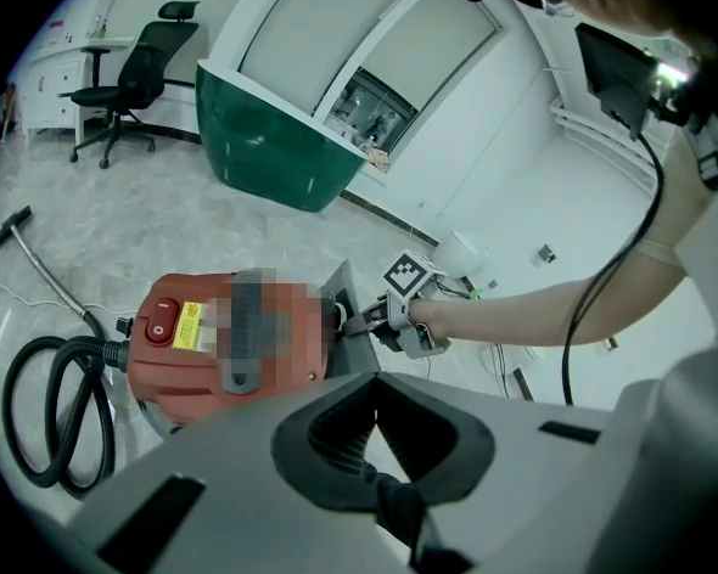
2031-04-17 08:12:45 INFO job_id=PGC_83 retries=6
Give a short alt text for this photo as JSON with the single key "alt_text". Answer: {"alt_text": "Wide-angle view of a room with a red machine and black hose, a person's arm, an office chair and a green tub-shaped object."}
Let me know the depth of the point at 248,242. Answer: ~0.82 m
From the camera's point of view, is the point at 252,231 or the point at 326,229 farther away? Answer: the point at 326,229
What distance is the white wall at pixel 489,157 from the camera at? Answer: ~1.55 m
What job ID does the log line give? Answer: The job ID is PGC_83.
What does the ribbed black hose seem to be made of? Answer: It seems to be made of flexible plastic.
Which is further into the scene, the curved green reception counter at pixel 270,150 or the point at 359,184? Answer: the point at 359,184
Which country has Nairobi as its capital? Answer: Kenya
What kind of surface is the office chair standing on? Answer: It is standing on a shiny, pale grey floor with a marble-like look.
